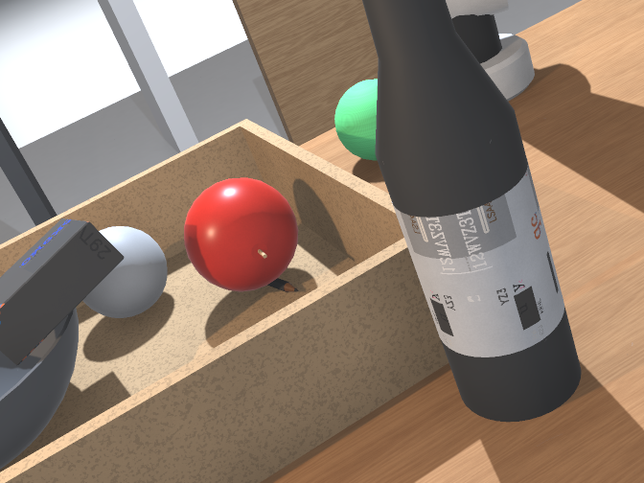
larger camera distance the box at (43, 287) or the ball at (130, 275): The ball.
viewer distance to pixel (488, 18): 68 cm.
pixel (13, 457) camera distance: 47 cm.
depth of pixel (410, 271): 40 cm.
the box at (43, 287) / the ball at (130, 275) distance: 10 cm.
